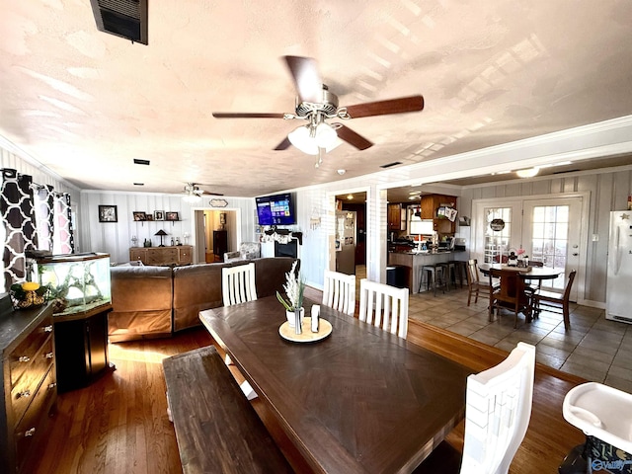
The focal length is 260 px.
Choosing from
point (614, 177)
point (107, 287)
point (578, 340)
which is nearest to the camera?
point (107, 287)

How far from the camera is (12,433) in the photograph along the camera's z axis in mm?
1364

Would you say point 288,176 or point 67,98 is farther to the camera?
point 288,176

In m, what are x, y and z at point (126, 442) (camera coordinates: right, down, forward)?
(-1.30, 1.41, 1.79)

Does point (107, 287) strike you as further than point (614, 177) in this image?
No

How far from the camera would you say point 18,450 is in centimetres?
141

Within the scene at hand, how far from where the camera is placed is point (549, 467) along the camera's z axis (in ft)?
5.35

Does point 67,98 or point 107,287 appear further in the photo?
point 107,287

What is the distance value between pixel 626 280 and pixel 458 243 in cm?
293

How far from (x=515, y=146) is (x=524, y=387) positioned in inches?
109

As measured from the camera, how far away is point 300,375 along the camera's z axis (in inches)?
51.8

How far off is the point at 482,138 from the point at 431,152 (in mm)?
592

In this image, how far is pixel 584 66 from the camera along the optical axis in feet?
4.70

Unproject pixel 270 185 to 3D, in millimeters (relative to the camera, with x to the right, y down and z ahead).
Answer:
(-1019, -1151, 5797)

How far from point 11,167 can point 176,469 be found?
345 centimetres

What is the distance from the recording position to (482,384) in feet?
2.37

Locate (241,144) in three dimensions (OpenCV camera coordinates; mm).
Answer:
(-800, -991, 2803)

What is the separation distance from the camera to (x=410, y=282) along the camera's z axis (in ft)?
18.2

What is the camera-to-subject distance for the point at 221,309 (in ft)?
7.57

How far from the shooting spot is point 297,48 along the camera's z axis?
1.30m

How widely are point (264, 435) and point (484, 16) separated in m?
2.17

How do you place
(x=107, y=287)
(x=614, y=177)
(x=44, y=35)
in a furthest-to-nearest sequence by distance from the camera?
(x=614, y=177) > (x=107, y=287) > (x=44, y=35)

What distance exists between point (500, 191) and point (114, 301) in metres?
7.27
